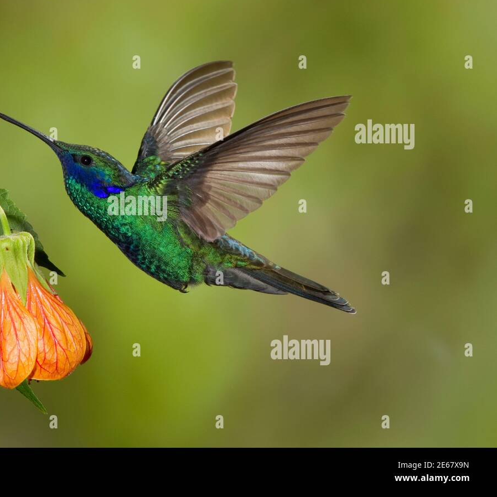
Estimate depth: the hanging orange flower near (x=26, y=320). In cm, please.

Approx. 31.9 cm

